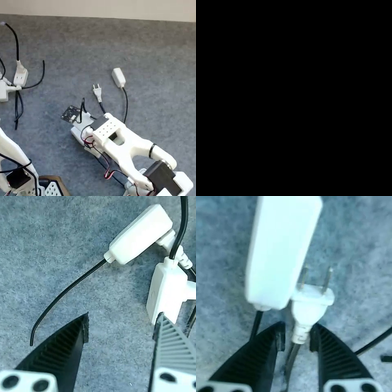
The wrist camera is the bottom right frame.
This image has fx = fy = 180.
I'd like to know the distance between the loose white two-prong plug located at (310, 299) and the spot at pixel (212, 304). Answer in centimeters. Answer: About 6 centimeters
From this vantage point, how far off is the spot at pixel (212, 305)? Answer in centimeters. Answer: About 11 centimeters
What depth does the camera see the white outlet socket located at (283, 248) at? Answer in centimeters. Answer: About 7 centimeters
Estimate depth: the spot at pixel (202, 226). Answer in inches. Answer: About 3 inches
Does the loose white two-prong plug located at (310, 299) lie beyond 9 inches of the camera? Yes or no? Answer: No
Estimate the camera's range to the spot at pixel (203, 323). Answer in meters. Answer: About 0.11 meters
